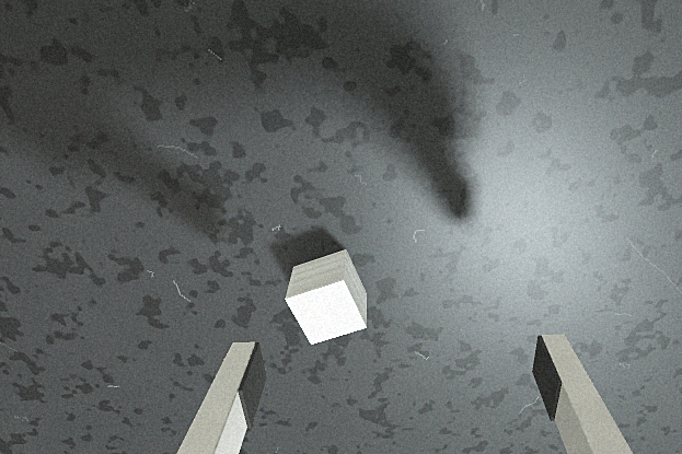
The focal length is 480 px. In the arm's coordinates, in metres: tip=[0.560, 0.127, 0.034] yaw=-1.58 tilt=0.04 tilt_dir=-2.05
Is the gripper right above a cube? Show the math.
Cube: pixel (327, 298)
Where the gripper would land: (391, 267)
Offset right in the image ≈ -0.024 m
Offset up in the image ≈ 0.002 m
Image right, in the arm's axes = (cos(yaw), sin(yaw)) = (cos(-1.58), sin(-1.58)) = (-0.009, -1.000)
Image up, in the arm's axes = (-sin(yaw), cos(yaw)) = (1.000, -0.009)
Move = offset right * image right + offset up * image up = -0.024 * (-0.009, -1.000) + 0.002 * (1.000, -0.009) = (0.002, 0.024) m
New position = tip + move = (0.560, 0.127) + (0.002, 0.024) = (0.562, 0.151) m
Distance to move = sqrt(0.002^2 + 0.024^2) = 0.024 m
Lined up (within 0.02 m)? 0.024 >= 0.02, so no
